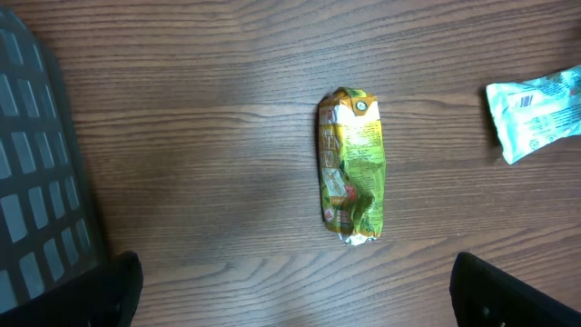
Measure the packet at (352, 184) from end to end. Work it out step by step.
True span ≈ 14.2 cm
Endpoints: (352, 89), (352, 244)
Apparent span = 244 − 89 = 155 px
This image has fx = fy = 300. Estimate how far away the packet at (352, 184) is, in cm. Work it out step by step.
Depth = focal length × true span ÷ apparent span = 300 × 14.2 ÷ 155 = 27.5 cm
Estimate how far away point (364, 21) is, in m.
0.295
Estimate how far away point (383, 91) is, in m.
0.307
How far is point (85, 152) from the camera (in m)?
0.277
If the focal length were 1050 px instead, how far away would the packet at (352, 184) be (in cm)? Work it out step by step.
Depth = focal length × true span ÷ apparent span = 1050 × 14.2 ÷ 155 = 96.2 cm
